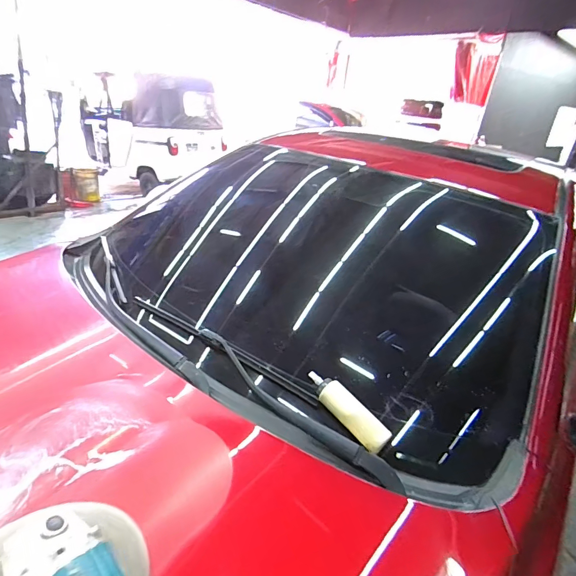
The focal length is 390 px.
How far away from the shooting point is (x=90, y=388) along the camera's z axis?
77.6 cm

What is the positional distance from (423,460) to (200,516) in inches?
17.08

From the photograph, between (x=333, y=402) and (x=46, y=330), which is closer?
(x=333, y=402)

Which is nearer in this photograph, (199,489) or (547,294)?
(199,489)

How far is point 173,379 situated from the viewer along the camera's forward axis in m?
0.811

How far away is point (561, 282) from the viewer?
1.014 meters

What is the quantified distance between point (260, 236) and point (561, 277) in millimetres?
2065

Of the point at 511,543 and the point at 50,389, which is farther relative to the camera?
the point at 50,389

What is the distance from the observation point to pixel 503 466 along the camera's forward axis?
0.750 m

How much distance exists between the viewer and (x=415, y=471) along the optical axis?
0.753m

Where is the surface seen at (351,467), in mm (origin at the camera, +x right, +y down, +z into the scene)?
(120, 338, 730)

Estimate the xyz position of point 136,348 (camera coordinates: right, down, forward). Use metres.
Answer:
(-0.341, 0.137, 0.876)

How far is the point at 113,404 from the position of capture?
751mm

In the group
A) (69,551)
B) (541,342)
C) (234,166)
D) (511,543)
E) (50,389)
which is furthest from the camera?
(234,166)

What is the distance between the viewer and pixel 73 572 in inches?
15.45

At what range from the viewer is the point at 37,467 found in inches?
24.80

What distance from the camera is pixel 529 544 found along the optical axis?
2.108 ft

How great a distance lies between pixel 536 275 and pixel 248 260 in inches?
79.25

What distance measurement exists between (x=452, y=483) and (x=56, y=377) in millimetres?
811

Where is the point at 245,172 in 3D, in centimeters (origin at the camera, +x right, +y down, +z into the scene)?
(-31.1, -84.1, 282.0)

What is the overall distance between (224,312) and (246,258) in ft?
1.677

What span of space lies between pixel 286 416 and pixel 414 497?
281 mm

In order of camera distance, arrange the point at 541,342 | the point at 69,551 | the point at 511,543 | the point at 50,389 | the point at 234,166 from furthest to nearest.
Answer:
the point at 234,166 > the point at 541,342 > the point at 50,389 > the point at 511,543 > the point at 69,551
